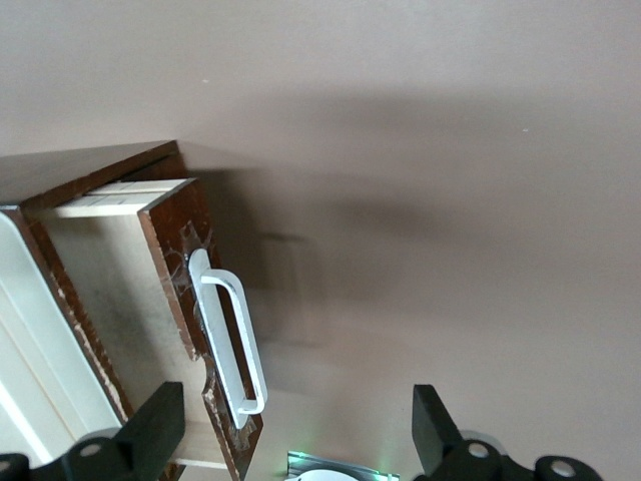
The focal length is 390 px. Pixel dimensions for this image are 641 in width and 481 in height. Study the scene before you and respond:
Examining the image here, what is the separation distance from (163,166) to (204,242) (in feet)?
0.44

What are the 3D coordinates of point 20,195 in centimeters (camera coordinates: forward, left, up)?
(29.3, 23.0, 3.8)

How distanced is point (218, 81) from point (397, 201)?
0.23 meters

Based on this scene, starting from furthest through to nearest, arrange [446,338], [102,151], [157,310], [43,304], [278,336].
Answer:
[278,336] → [446,338] → [102,151] → [157,310] → [43,304]

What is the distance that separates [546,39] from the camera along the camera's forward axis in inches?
13.30

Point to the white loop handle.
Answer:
(233, 340)

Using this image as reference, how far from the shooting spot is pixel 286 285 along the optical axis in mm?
523

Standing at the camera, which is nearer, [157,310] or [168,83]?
[157,310]

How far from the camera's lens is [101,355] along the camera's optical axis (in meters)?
0.34

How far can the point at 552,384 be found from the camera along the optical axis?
50.7cm

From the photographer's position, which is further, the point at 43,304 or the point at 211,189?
the point at 211,189

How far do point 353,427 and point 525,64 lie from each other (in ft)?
1.82

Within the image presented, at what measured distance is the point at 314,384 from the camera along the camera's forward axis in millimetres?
603

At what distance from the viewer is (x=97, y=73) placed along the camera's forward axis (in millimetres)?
440

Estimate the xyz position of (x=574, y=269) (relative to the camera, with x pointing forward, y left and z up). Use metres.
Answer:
(0.428, -0.278, -0.025)

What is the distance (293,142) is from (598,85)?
11.51 inches

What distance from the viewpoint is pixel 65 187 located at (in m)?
0.31

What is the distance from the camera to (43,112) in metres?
0.48
